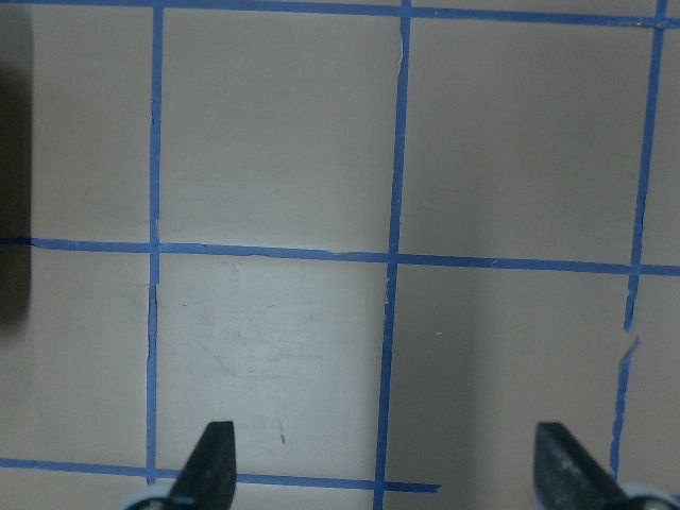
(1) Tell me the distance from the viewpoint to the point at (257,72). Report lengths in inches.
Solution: Close to 18.5 in.
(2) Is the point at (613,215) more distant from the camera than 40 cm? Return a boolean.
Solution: true
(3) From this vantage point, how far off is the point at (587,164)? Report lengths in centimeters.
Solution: It's roughly 47.7 cm from the lens.
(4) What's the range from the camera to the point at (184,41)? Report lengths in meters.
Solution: 0.467 m, roughly.
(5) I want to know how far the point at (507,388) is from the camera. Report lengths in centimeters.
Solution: Roughly 50.7 cm from the viewpoint.
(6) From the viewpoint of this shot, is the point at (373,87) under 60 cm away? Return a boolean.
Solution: true
